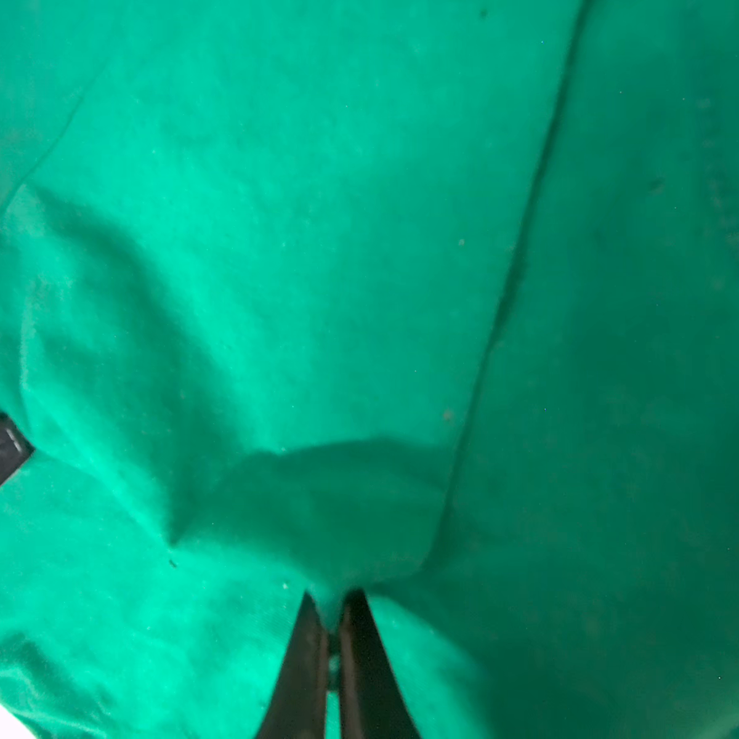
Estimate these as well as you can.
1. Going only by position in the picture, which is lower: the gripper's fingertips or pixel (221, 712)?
pixel (221, 712)
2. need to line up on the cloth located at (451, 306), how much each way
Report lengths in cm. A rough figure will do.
2 to the right, 6 up
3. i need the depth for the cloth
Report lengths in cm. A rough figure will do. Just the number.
8
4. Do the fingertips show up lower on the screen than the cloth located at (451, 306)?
yes
